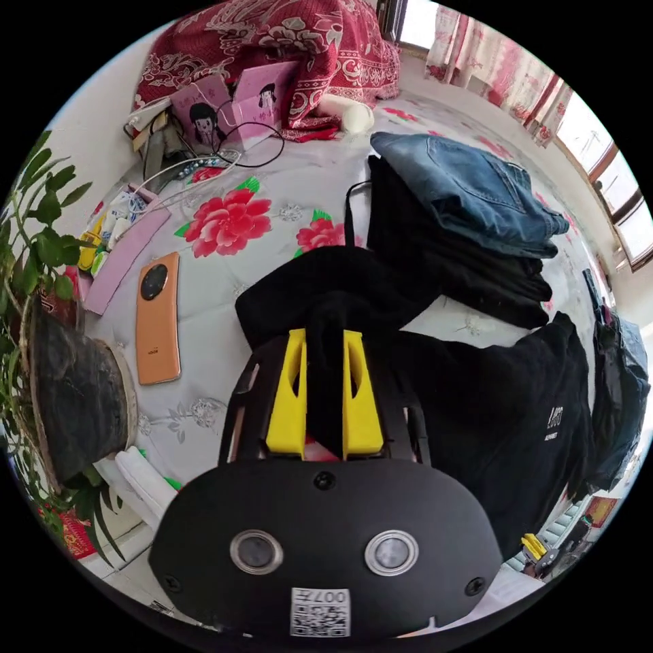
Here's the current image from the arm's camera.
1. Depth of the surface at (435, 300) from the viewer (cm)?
Maybe 27.8 cm.
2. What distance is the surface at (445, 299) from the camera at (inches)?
That's 11.1 in.
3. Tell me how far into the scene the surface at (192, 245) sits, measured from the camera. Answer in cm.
Roughly 28.1 cm.
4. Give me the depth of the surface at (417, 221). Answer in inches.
Around 8.7 in.
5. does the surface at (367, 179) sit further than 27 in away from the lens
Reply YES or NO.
NO.
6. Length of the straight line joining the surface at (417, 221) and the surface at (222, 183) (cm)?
Roughly 42.1 cm.
